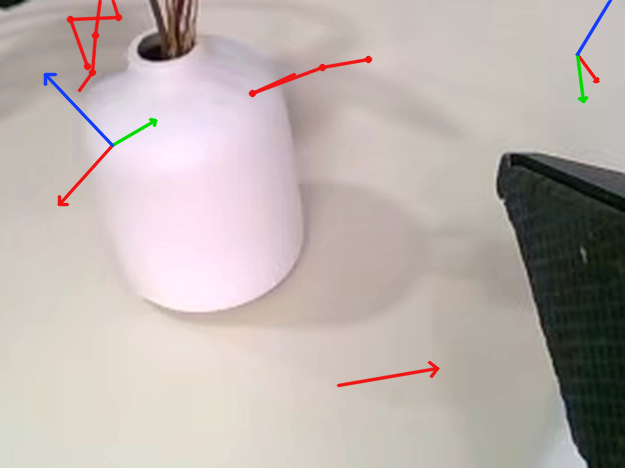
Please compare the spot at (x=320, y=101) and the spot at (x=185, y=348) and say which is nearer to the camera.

the spot at (x=185, y=348)

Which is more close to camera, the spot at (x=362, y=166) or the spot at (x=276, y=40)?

the spot at (x=362, y=166)

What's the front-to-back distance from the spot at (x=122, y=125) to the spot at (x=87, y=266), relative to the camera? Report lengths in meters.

around 0.076 metres

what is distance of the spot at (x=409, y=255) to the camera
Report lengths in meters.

around 0.375 metres

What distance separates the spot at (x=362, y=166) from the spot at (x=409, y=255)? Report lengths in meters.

around 0.051 metres

